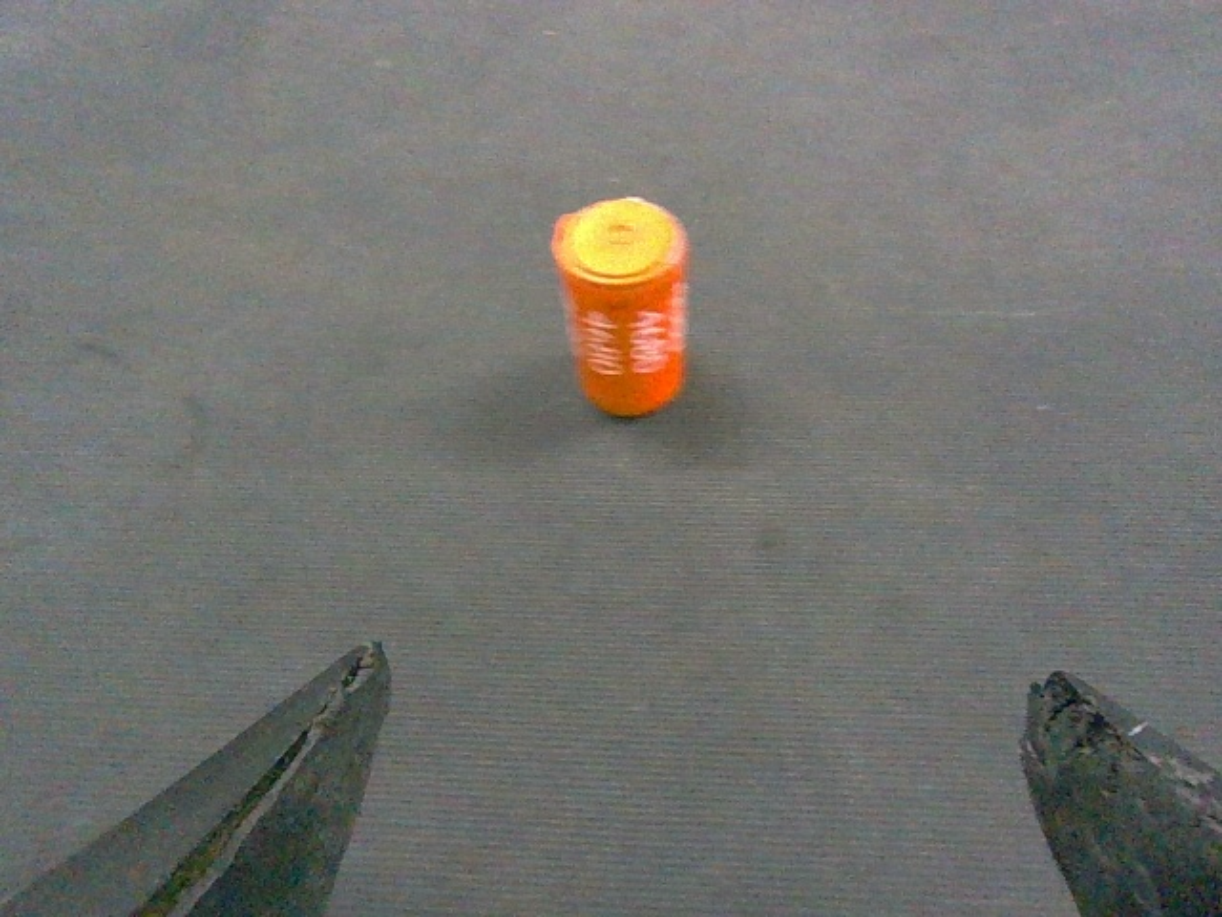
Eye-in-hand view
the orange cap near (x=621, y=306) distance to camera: 25.5 cm.
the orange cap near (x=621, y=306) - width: 4.3 cm.
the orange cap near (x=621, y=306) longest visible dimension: 8.4 cm.
